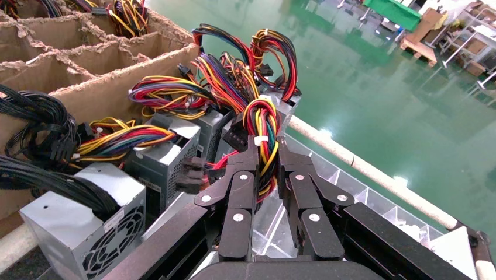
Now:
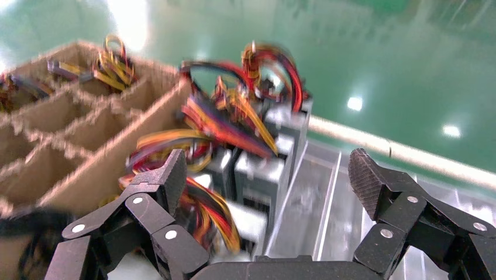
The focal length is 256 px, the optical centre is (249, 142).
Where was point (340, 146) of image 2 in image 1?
[311, 145]
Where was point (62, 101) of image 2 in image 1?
[71, 24]
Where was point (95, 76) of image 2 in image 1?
[109, 12]
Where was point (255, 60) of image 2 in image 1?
[264, 43]
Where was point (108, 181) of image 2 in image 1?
[105, 104]
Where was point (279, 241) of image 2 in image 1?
hidden
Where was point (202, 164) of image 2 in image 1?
[195, 115]
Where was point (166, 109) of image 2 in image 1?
[174, 60]
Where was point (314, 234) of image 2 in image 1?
[272, 214]
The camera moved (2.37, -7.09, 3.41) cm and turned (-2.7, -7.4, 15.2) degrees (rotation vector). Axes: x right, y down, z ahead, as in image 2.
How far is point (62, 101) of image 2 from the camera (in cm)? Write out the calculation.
Same point in image 1: (71, 24)
Lens distortion: small
Corrected for the turn = (71, 24) rotated by (2.7, 7.4, -15.2) degrees = (90, 63)
Disparity in y = 63 − 101 = -38 px
Pixels from centre = 63 − 142 = -79 px
Depth = (focal length × move down − pixels from centre × move ahead) / disparity = (256 × (-7.09) − (-79) × 3.41) / (-38) = (-1815.04 − (-269.39)) / (-38) = -1545.65 / (-38) = 40.7 cm
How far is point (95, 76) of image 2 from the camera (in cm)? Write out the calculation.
Same point in image 1: (109, 12)
Lens distortion: small
Corrected for the turn = (109, 12) rotated by (2.7, 7.4, -15.2) degrees = (118, 42)
Disparity in y = 42 − 76 = -34 px
Pixels from centre = 42 − 142 = -100 px
Depth = (focal length × move down − pixels from centre × move ahead) / disparity = (256 × (-7.09) − (-100) × 3.41) / (-34) = (-1815.04 − (-341)) / (-34) = -1474.04 / (-34) = 43.4 cm
